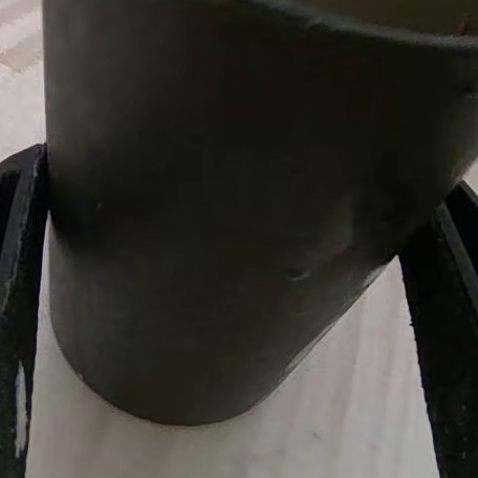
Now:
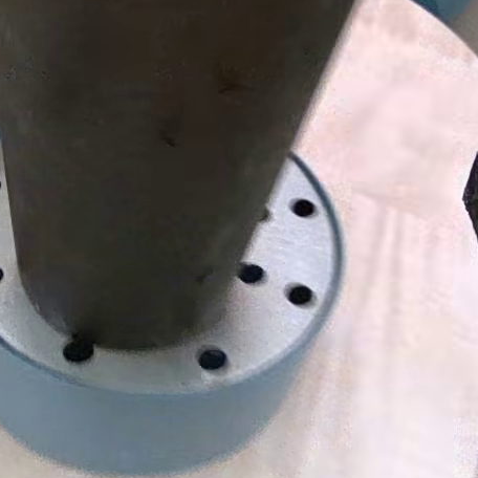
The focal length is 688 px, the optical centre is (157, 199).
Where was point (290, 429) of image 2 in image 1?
out of view
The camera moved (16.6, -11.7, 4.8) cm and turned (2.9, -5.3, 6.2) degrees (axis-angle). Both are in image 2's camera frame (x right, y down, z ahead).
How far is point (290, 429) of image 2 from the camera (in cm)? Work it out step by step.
In image 1: out of view, so can't triangulate
Depth by eye ≈ 22.9 cm
